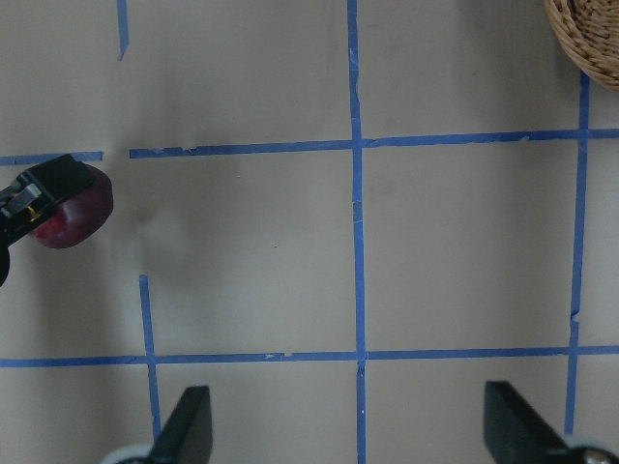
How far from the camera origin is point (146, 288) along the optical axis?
51.4 cm

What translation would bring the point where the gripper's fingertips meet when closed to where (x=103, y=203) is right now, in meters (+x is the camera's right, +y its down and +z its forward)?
(-0.203, -0.084, 0.255)

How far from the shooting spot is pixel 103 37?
47.7cm

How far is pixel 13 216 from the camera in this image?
13.23 inches

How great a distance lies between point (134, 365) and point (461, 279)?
389mm

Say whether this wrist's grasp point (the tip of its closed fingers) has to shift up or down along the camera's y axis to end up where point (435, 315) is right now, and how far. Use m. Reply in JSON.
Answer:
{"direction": "down", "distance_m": 0.036}

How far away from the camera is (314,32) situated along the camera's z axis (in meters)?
0.47

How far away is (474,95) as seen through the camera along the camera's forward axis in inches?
18.41

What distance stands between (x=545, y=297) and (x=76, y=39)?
1.900 feet

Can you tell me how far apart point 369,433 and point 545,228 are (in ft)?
1.00

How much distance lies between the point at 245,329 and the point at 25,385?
0.28m

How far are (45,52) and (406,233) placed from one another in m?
0.44

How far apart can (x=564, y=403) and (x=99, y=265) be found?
1.817ft

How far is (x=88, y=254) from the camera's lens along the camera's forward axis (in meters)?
0.51

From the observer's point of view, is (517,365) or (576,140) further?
(517,365)

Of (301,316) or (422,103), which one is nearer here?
(422,103)

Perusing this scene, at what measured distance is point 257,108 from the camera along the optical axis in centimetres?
48.0

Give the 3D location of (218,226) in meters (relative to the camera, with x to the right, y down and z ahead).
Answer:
(-0.104, -0.006, 0.500)

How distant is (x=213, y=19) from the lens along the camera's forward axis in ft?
1.54

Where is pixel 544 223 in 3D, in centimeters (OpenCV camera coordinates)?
(25.0, -0.9, 48.3)

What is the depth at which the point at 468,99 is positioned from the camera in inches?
18.44

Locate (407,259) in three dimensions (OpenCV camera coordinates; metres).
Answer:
(0.106, 0.030, 0.495)

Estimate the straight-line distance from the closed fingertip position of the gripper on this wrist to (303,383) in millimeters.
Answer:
381

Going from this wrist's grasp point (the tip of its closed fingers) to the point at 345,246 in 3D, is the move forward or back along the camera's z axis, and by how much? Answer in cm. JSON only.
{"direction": "forward", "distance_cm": 33.7}
